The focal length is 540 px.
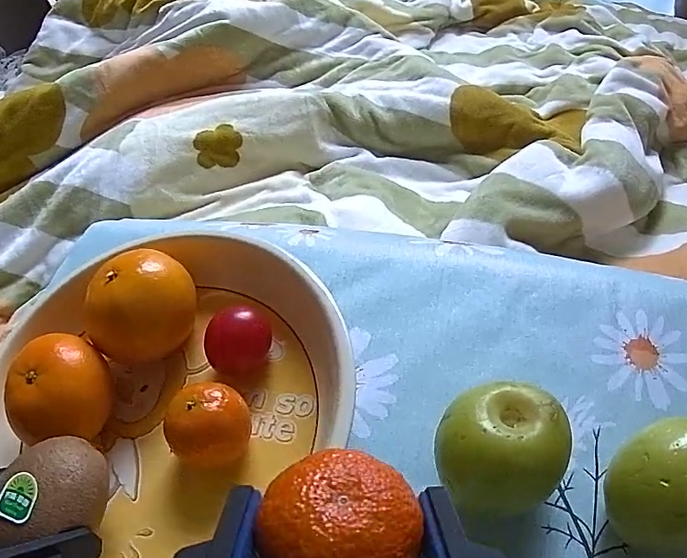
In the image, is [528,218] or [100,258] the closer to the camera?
[100,258]

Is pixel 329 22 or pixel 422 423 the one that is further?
pixel 329 22

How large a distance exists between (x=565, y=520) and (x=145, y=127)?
69.9 centimetres

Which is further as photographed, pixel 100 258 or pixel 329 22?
pixel 329 22

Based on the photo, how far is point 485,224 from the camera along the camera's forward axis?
443 millimetres

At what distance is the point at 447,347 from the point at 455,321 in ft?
0.051

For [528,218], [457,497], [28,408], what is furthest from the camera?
[528,218]

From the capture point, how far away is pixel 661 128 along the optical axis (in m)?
0.604

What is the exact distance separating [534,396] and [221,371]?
0.135m

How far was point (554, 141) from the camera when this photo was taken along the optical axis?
0.532m

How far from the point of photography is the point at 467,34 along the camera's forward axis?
0.896 meters

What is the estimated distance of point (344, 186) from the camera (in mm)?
601

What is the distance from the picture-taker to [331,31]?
805mm

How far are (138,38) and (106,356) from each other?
0.783m

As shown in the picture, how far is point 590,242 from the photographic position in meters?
0.477

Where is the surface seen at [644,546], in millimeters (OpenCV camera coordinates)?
(112, 93, 155)

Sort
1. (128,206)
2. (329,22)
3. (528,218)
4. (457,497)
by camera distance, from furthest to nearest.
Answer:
1. (329,22)
2. (128,206)
3. (528,218)
4. (457,497)

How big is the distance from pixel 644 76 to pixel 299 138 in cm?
48.8

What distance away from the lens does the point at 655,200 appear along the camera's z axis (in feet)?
1.762

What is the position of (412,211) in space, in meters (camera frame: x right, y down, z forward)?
(0.074, -0.073, 0.568)

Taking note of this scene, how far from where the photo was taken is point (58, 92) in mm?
714

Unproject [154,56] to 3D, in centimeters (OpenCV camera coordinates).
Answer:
(-28.4, -35.2, 73.8)

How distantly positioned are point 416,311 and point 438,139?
1.391ft
